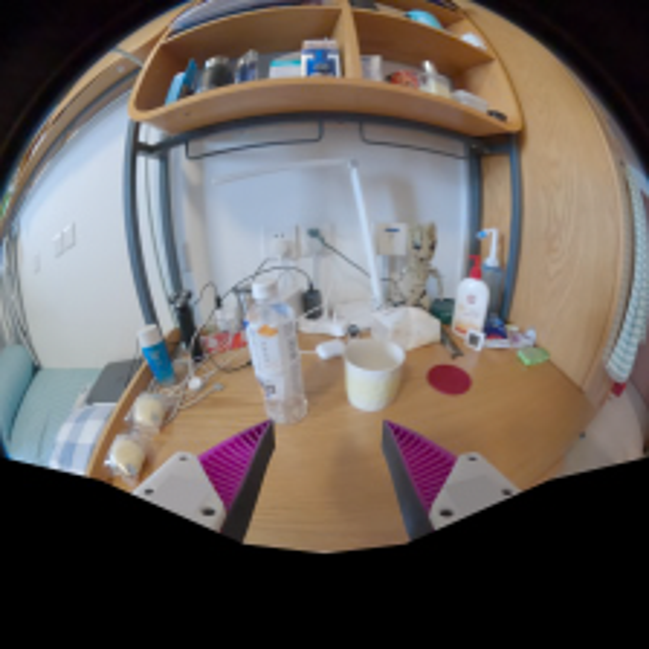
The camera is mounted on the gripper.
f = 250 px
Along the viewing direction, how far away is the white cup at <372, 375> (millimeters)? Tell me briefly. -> The white cup at <372, 375> sits 363 mm from the camera.
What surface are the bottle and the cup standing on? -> They are standing on a light brown wooden desktop.
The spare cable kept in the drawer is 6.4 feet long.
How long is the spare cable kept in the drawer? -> The spare cable is 6.4 feet long.
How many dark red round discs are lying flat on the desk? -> Just one
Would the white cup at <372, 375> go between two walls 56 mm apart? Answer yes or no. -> no
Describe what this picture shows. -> A gripper with two magenta-lined jaws faces a cluttered wooden desk holding a clear bottle, a white cup, a dark red disc and other items, with a shelf above.
